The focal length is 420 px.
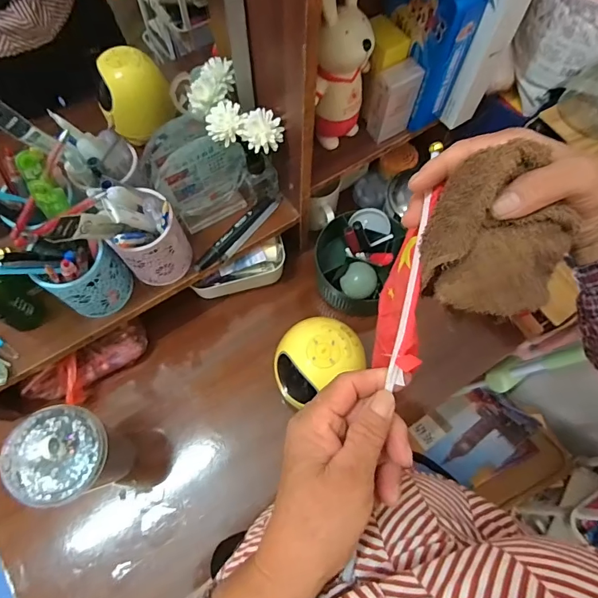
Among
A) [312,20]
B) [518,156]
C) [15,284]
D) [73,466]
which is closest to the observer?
[518,156]

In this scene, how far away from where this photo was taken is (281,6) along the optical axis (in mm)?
352

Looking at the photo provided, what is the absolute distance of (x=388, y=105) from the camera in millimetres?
523

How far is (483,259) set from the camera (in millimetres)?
236

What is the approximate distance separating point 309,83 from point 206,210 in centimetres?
24.7

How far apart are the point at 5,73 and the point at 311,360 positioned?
0.83 meters

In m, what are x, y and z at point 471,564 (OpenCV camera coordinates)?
(0.087, 0.133, 0.209)

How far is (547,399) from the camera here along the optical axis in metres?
1.01

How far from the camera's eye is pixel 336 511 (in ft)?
0.69

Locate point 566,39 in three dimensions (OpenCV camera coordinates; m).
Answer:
(0.324, -0.315, 0.497)

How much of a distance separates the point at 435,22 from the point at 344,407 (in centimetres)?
44.1

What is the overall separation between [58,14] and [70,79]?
0.24 metres

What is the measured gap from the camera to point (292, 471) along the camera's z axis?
0.23m

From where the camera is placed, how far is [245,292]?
0.68 meters

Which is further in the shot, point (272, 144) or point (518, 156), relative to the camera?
point (272, 144)

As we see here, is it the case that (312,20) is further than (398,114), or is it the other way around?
(398,114)

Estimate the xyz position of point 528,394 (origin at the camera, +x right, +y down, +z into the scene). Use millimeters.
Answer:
(585, 241, 1051)

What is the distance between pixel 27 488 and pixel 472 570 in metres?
0.43

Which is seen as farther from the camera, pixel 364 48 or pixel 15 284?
pixel 15 284

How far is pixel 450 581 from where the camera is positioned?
202mm

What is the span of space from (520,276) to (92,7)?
100.8 centimetres

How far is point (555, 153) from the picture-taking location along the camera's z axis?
246 mm

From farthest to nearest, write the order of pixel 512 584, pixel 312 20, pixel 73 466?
pixel 73 466, pixel 312 20, pixel 512 584
